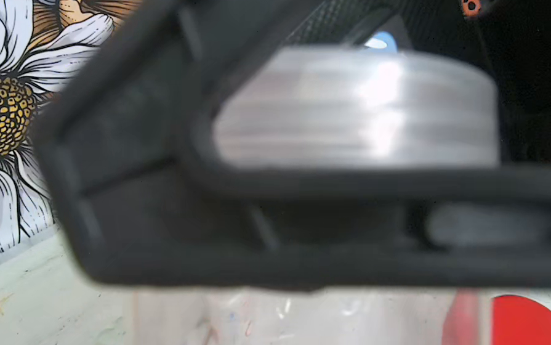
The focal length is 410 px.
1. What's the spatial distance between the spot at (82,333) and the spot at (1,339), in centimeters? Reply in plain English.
My estimate is 7.7cm.
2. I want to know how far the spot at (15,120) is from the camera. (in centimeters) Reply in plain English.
Somewhere near 49.3cm.
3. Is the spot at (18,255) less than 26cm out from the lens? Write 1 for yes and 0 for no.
0
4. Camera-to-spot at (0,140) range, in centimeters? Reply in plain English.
Maybe 49.1cm.
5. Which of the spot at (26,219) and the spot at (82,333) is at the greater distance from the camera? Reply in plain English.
It would be the spot at (26,219).
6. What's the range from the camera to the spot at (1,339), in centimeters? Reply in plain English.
It's 41.7cm away.
